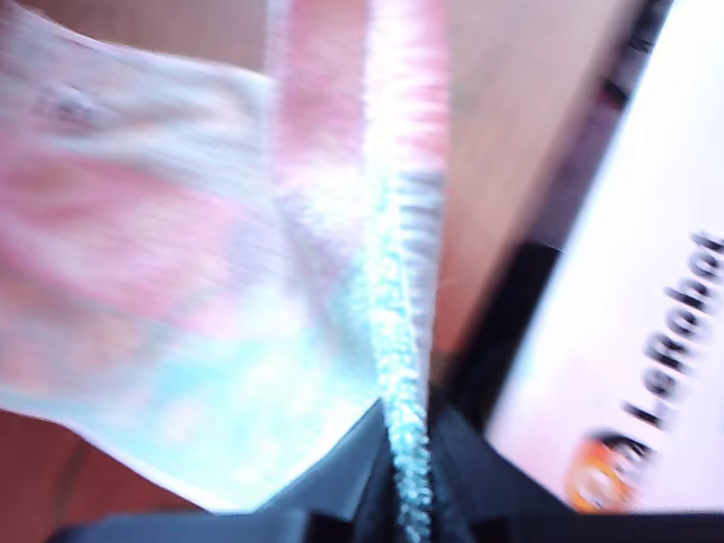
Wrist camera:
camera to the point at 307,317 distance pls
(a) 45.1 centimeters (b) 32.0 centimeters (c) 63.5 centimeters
b
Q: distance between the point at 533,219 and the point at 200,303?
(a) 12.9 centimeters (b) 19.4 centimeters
b
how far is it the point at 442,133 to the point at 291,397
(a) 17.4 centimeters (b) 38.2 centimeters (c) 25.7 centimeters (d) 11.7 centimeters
a
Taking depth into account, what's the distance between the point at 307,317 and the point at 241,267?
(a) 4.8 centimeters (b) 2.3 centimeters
a
